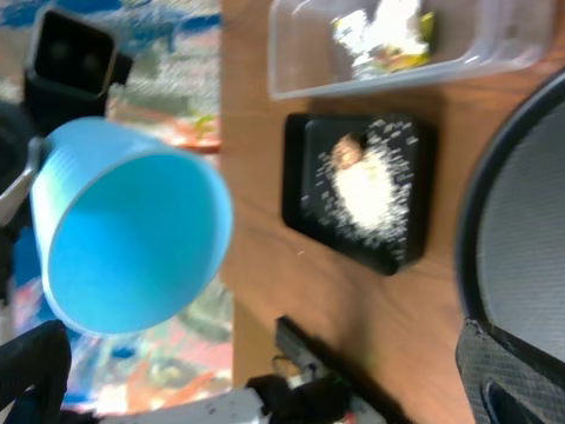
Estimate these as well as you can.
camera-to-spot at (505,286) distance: 37 cm
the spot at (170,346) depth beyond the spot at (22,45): 31 cm
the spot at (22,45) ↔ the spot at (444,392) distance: 94 cm
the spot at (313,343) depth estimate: 67 cm
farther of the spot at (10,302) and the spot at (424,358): The spot at (424,358)
